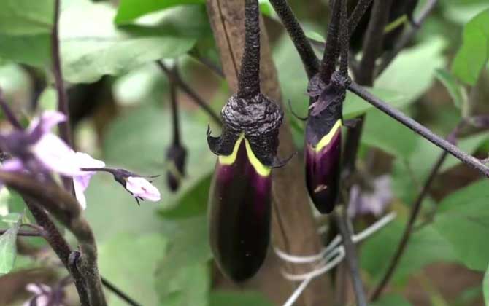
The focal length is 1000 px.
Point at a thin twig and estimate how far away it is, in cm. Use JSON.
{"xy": [408, 228], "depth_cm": 77.5}
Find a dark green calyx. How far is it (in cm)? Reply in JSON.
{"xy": [252, 126], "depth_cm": 53.7}
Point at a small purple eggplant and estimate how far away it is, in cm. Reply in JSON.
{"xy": [324, 143], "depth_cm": 54.8}
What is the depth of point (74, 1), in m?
0.787
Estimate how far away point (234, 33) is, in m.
0.629
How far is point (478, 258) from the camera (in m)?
0.678
